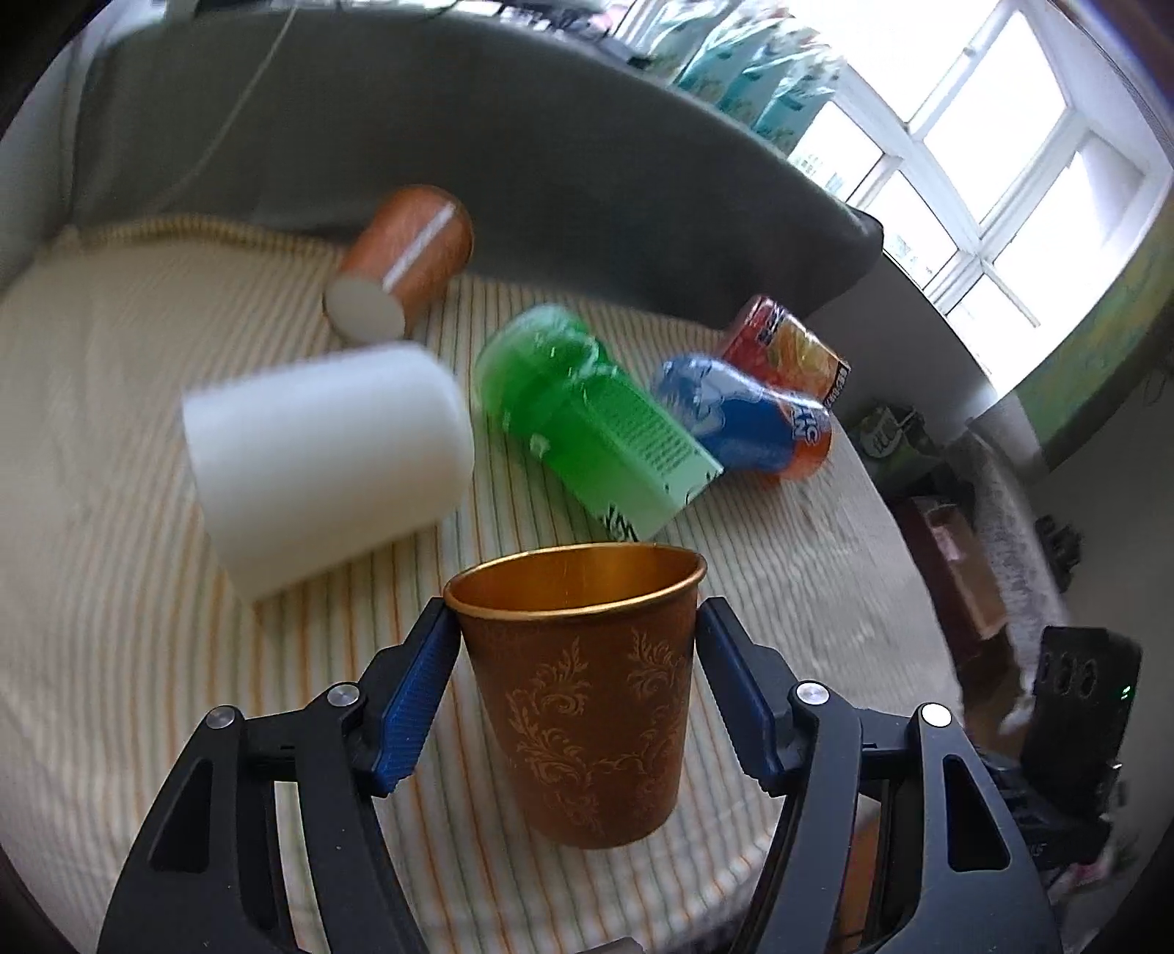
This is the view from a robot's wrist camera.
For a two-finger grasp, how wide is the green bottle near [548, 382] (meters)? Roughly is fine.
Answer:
Close to 0.05 m.
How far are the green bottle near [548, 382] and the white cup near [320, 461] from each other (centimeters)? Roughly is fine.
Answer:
Roughly 10 cm.
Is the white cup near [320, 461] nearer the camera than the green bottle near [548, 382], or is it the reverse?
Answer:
The nearer one is the white cup.
